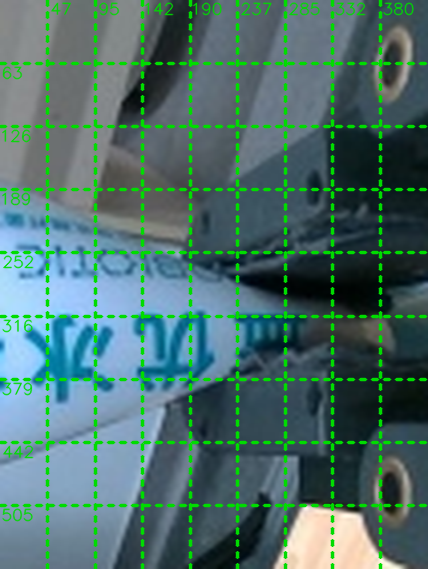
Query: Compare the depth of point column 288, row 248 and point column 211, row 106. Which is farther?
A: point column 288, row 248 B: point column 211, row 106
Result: B
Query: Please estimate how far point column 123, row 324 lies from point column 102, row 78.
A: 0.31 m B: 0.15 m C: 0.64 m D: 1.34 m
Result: D
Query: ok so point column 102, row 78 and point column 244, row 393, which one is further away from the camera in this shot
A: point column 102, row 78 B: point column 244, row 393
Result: A
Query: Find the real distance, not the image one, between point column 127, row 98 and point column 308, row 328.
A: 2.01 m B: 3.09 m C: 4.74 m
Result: A
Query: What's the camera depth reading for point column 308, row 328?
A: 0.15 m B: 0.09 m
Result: B
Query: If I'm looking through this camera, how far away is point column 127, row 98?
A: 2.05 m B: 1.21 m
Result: A
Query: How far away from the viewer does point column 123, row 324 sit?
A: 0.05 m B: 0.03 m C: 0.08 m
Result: C
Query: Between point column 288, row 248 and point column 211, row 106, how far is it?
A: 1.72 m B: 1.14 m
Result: A
